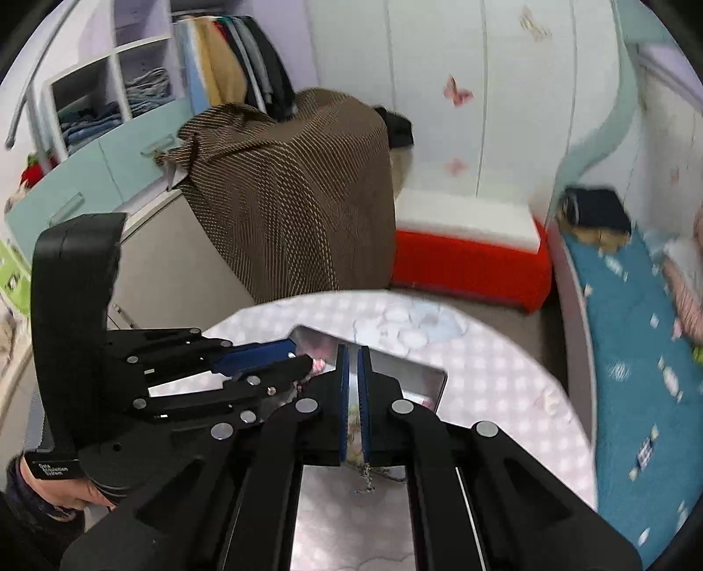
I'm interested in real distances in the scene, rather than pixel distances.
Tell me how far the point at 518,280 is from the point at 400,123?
784mm

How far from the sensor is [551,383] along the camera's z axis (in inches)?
8.79

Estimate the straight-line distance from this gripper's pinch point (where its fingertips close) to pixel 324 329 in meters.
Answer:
0.199

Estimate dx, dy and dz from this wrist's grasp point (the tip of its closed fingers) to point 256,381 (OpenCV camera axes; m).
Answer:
(-0.051, 0.014, 0.001)

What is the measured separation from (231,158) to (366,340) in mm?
578

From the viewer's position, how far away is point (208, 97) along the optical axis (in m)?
0.670

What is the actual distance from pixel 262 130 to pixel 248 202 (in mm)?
268

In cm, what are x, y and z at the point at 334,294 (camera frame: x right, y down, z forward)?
(-2.3, 1.1, 36.9)

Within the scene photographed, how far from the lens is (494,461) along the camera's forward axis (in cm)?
5.2

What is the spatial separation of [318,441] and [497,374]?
0.816 feet

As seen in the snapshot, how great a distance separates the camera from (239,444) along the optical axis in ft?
0.215

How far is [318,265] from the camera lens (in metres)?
0.685

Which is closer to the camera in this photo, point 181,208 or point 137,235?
point 137,235

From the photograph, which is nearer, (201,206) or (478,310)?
(201,206)

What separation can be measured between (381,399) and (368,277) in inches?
33.36

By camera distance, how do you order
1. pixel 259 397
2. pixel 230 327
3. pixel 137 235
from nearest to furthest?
1. pixel 259 397
2. pixel 230 327
3. pixel 137 235

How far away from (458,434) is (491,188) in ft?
4.213

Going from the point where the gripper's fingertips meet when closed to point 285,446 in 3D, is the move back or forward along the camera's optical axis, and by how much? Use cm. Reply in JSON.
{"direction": "back", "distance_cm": 6.9}

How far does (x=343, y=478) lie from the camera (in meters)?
0.199

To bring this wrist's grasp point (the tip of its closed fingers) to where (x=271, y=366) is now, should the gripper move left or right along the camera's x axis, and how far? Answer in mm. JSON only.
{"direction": "left", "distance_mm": 46}

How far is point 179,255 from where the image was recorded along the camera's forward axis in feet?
2.455

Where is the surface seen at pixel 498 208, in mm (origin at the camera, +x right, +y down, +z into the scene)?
(655, -347, 1050)

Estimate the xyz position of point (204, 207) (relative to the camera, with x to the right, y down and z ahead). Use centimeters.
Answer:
(-47.6, -25.5, 76.2)

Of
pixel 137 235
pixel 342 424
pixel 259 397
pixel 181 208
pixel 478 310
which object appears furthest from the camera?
pixel 478 310

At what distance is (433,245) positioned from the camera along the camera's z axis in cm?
101.6

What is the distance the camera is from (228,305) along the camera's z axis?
0.997 metres

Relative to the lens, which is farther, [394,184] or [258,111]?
[394,184]
